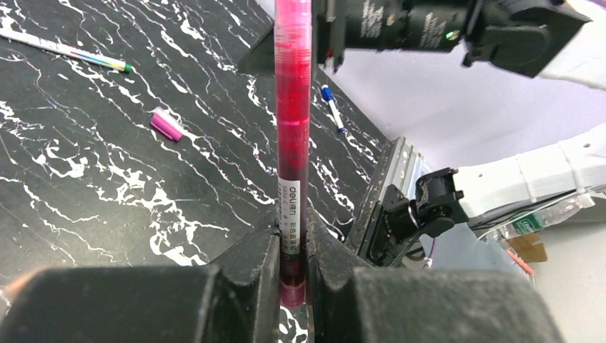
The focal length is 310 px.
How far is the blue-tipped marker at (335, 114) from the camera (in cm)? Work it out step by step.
Actual size ≈ 10.8 cm
Opposite edges: (323, 85), (343, 131)
Apparent size = sqrt((343 - 323)^2 + (131 - 85)^2) = 50 px
Depth = focal length * actual size / apparent size = 310 * 10.8 / 50 = 67.0 cm
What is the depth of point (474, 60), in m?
0.28
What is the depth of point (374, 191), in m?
0.60
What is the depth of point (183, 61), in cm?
46.0
